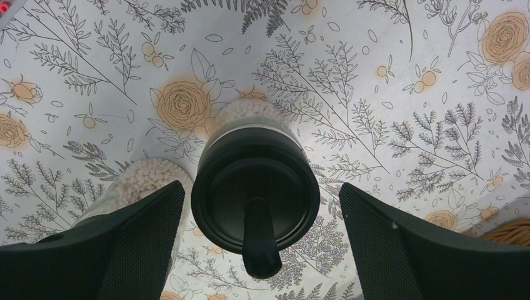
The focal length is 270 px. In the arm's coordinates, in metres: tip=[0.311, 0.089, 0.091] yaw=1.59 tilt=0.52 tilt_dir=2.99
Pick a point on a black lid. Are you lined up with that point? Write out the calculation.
Black lid: at (254, 168)
Where the gripper would land: (262, 186)
Offset right in the picture ~ -0.006 m
Offset up in the picture ~ 0.021 m
Picture right, in the arm's axes = (cos(yaw), sin(yaw)) = (cos(1.59), sin(1.59)) = (-0.019, 1.000)
Picture up, in the arm's axes = (-sin(yaw), cos(yaw)) = (-1.000, -0.019)
Move = offset right * picture right + offset up * picture up = -0.006 * (-0.019, 1.000) + 0.021 * (-1.000, -0.019) = (-0.021, -0.006) m
New position = tip + move = (0.311, 0.089) + (-0.021, -0.006) = (0.290, 0.083) m
Distance to move = sqrt((-0.021)**2 + (-0.006)**2) = 0.022 m
Lined up (within 0.02 m)? 0.022 >= 0.02, so no
